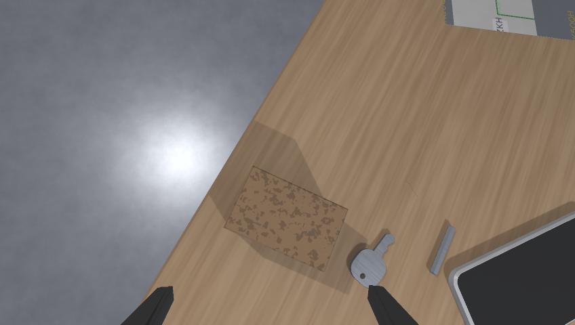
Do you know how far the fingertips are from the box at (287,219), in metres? 0.057 metres.
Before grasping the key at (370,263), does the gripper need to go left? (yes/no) No.
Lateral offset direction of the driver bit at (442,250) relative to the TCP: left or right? Right.
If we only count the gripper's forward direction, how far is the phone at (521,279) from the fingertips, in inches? 3.2 inches.
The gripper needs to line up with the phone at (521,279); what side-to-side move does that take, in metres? Right by 0.185 metres.
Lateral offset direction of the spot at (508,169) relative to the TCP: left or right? Right.
